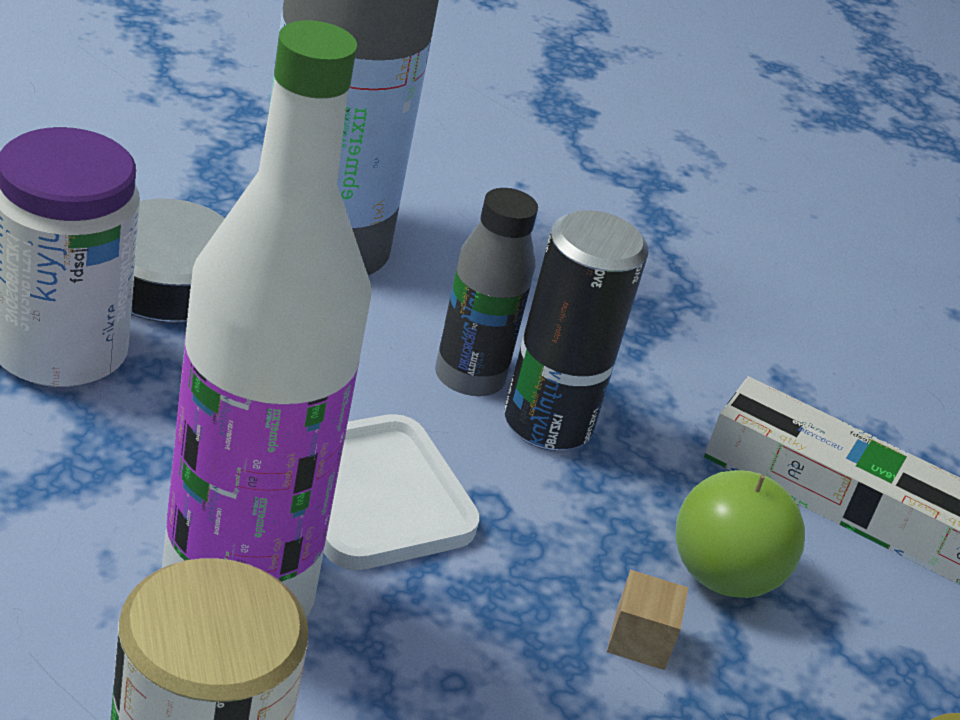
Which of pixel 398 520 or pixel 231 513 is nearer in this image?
pixel 231 513

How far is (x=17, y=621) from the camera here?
2.541 ft

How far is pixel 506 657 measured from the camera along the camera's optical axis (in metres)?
0.815

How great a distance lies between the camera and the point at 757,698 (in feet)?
2.708

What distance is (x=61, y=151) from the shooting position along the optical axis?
86.0 centimetres

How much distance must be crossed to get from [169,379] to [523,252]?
21.0 centimetres

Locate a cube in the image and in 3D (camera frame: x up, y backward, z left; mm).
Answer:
[647,620], at (-127, -812, -82)

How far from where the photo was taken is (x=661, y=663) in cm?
82.6

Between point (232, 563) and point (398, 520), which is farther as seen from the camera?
point (398, 520)

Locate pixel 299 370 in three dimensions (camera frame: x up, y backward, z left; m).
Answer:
(-0.004, -0.690, 0.075)

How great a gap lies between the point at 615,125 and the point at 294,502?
597 mm

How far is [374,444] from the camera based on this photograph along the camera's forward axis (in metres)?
0.915

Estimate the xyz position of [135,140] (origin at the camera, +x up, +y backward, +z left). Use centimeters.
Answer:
(14.7, -111.3, 23.0)

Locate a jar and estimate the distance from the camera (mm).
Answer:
(66, 255), 846 mm

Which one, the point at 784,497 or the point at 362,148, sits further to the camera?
the point at 362,148

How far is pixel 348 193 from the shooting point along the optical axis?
992mm

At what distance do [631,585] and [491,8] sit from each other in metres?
0.678

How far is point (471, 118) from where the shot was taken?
1222mm

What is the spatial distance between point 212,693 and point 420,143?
622 millimetres
